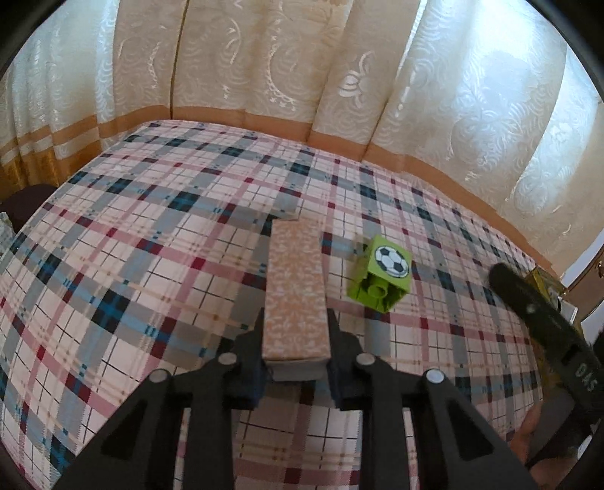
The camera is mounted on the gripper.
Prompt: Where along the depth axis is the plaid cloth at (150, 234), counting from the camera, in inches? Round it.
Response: 6 inches or so.

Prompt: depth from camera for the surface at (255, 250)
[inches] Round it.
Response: That's 6 inches.

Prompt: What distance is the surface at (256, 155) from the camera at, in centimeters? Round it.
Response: It's 25 centimeters away.

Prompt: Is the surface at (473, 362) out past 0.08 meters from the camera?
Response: yes

